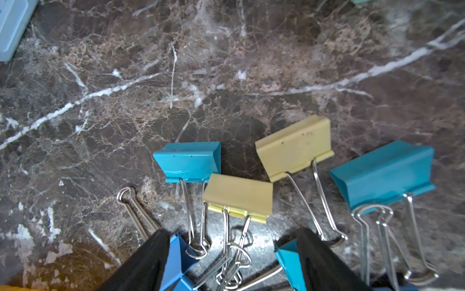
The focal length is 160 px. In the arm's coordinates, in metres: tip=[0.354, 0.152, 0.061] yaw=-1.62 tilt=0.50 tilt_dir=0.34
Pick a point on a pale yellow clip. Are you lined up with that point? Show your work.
Pale yellow clip: pixel (244, 196)
Going straight down, the gripper lands at: (241, 210)
Gap right in the image ≈ 0.004 m
Gap up in the image ≈ 0.016 m
Image right, in the arm's axes = (cos(yaw), sin(yaw)) = (cos(-1.62), sin(-1.62)) = (-0.049, -0.999)
Image up, in the arm's axes = (-sin(yaw), cos(yaw)) = (0.999, -0.049)
Move = gap right · image right + gap up · image up = 0.004 · (-0.049, -0.999) + 0.016 · (0.999, -0.049) = (0.016, -0.005) m
Goal = tip + move = (0.354, 0.152) + (0.016, -0.005) = (0.370, 0.147) m
Length of the move = √(0.016² + (-0.005)²) = 0.017 m
Lined up (within 0.02 m)? 0.017 < 0.02, so yes
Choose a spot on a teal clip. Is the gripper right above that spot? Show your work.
Teal clip: pixel (391, 172)
Going straight down, the gripper lands at: (241, 210)
Gap right in the image ≈ 0.096 m
Gap up in the image ≈ 0.036 m
Image right, in the arm's axes = (cos(yaw), sin(yaw)) = (cos(-1.62), sin(-1.62)) = (-0.049, -0.999)
Image up, in the arm's axes = (-sin(yaw), cos(yaw)) = (0.999, -0.049)
Move = gap right · image right + gap up · image up = 0.096 · (-0.049, -0.999) + 0.036 · (0.999, -0.049) = (0.031, -0.098) m
Goal = tip + move = (0.354, 0.152) + (0.031, -0.098) = (0.385, 0.054) m
Length of the move = √(0.031² + (-0.098)²) = 0.103 m
Lined up (within 0.02 m)? 0.103 ≥ 0.02, so no
